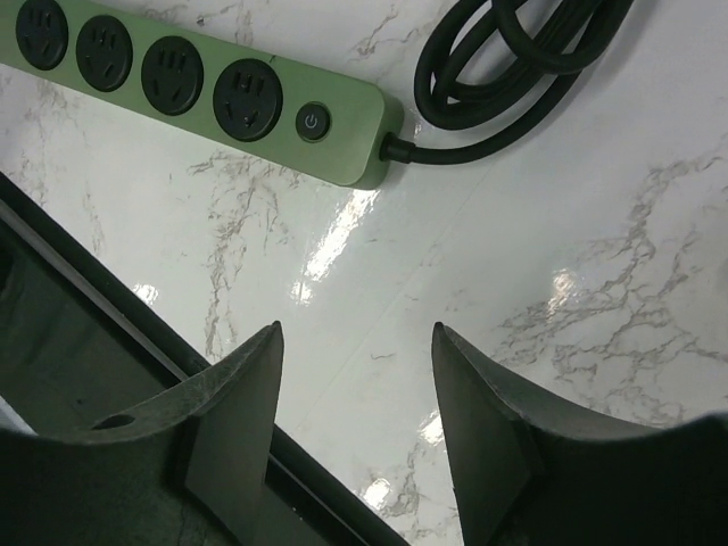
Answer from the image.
What's the distance from my viewpoint to the green strip at pixel column 206, row 87? -> 8.3 inches
distance camera point column 438, row 364 -> 5.5 inches
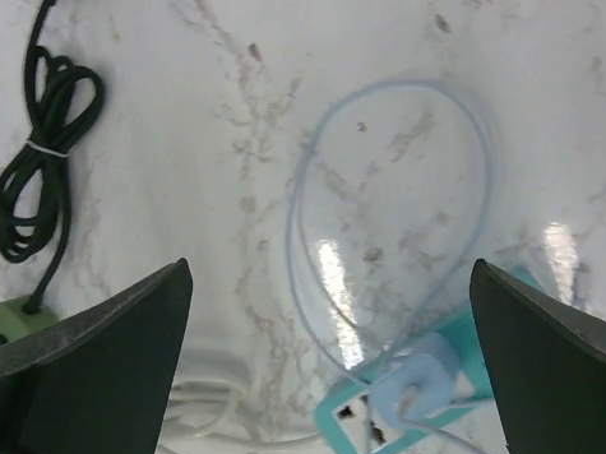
What's the distance from my viewpoint to the strip at pixel column 355, row 424? -> 12.0 inches
distance camera point column 52, row 408 -> 3.2 inches
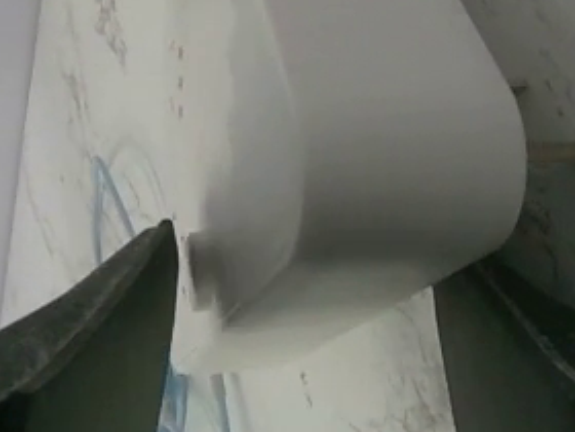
What's the distance from my viewpoint to point column 42, row 58? -> 19.0 inches
distance camera point column 79, row 91 -> 16.0 inches
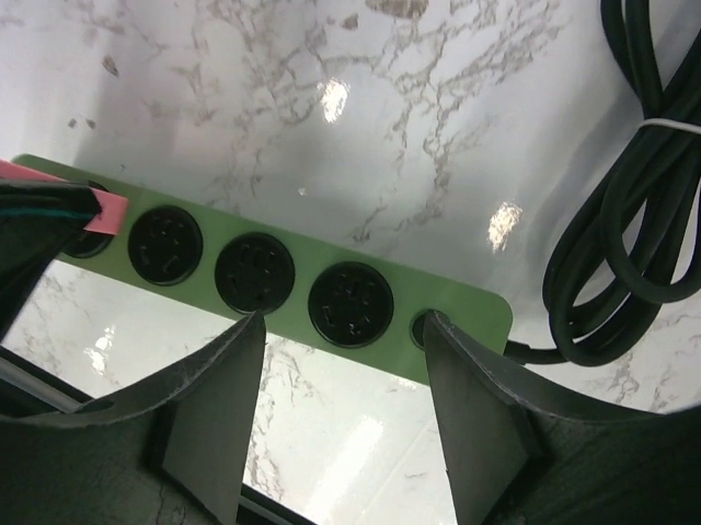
What's the distance from my viewpoint to point column 418, row 117? -> 7.7 inches
distance camera the strip at pixel column 286, row 275 -> 7.3 inches
